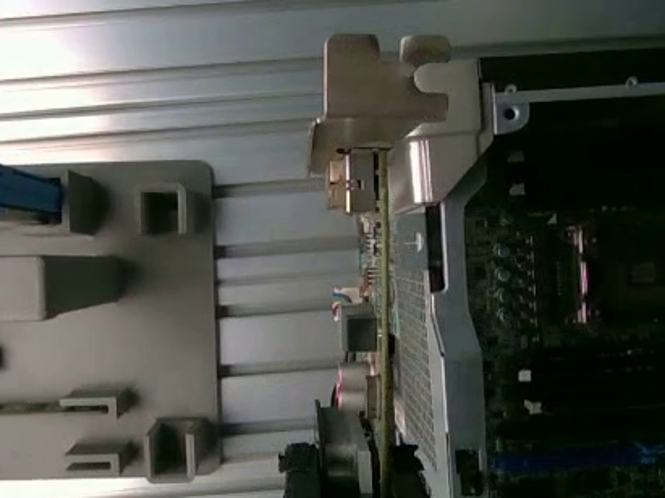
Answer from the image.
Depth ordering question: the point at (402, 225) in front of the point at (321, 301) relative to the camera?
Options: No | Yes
Yes
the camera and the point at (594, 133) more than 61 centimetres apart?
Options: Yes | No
No
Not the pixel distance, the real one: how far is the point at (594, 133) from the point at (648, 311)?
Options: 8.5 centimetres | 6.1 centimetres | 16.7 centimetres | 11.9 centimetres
11.9 centimetres
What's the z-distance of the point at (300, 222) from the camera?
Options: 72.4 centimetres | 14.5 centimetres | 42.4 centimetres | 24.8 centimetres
42.4 centimetres
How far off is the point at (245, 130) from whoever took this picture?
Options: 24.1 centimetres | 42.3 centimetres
42.3 centimetres
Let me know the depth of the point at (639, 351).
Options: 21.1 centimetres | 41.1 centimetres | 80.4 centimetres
41.1 centimetres
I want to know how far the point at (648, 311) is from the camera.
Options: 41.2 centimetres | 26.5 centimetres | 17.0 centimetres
41.2 centimetres
